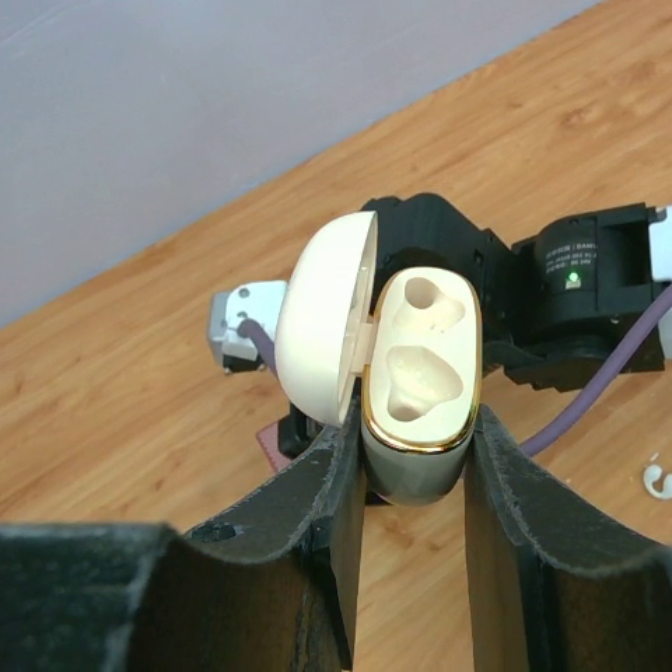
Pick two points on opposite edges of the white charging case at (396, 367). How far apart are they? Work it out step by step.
True size ~ 4.2 cm
Edge pixels: (288, 289), (472, 423)
Apparent size = sqrt((472 - 288)**2 + (423 - 289)**2) = 228 px
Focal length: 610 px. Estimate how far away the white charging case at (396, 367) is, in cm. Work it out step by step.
Depth = focal length * true size / apparent size = 610 * 4.2 / 228 = 11.2 cm
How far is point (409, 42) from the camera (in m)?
0.677
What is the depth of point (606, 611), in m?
0.047
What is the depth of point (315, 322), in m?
0.104
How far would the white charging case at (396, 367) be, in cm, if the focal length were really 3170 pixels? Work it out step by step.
Depth = focal length * true size / apparent size = 3170 * 4.2 / 228 = 58.4 cm
